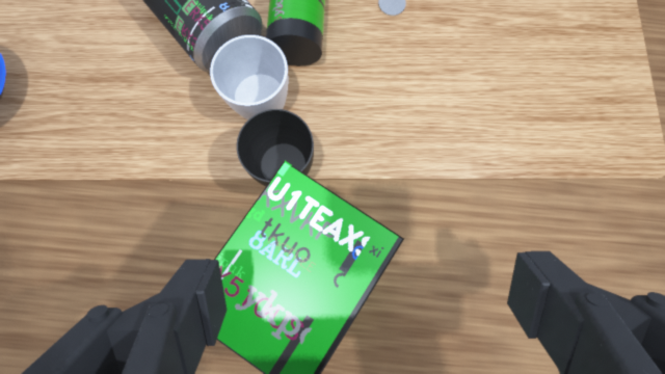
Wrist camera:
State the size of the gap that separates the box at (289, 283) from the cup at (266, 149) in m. 0.02 m
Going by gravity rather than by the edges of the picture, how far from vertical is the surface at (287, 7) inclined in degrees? 78 deg
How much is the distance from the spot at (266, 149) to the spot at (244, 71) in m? 0.07 m
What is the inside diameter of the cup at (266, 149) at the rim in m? 0.05 m
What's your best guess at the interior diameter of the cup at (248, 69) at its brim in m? 0.05 m
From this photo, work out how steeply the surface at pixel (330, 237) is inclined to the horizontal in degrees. 0 deg
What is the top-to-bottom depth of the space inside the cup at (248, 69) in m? 0.05 m
